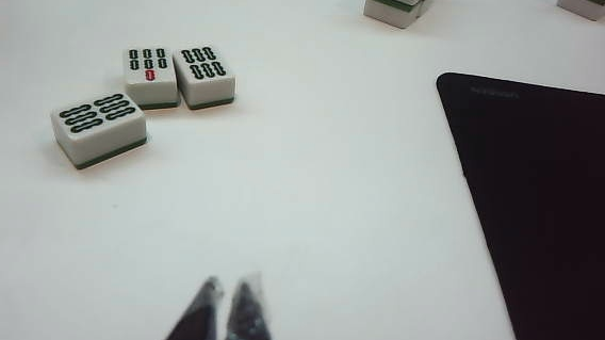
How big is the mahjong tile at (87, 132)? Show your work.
Actual size ~ 4.9 cm
Edges: (58, 142), (143, 114)
Size in the image = sqrt((143 - 58)**2 + (142 - 114)**2) = 89 px
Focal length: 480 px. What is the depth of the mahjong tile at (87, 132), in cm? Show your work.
Distance from the camera = focal length * actual size / size in the image = 480 * 4.9 / 89 = 26.4 cm
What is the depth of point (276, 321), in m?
0.215
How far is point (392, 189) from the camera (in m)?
0.286
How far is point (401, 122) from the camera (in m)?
0.340
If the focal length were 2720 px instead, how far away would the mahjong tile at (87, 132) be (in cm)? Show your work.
Distance from the camera = focal length * actual size / size in the image = 2720 * 4.9 / 89 = 149.8 cm
